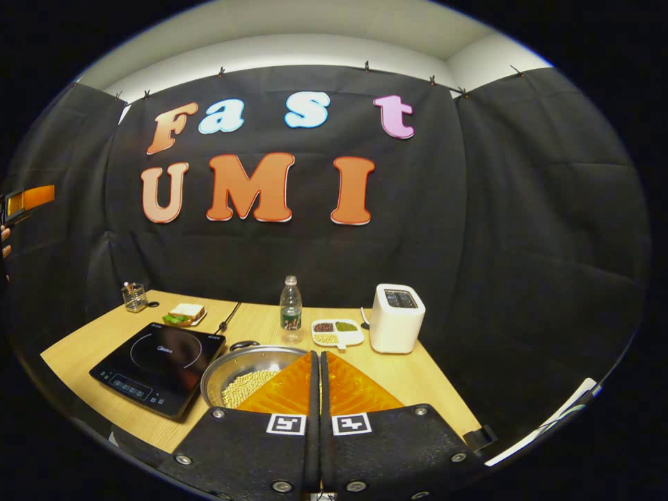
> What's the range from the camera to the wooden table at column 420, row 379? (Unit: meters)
Maybe 0.423 m.
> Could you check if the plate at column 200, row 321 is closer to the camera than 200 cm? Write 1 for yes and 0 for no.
1
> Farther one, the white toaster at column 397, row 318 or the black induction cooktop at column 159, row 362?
The white toaster, by depth.
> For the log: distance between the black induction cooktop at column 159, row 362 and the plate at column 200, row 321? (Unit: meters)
My estimate is 0.329 m.
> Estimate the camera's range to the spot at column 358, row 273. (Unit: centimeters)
Roughly 94.5 cm from the viewpoint.
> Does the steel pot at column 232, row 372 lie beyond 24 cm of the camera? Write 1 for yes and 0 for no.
1
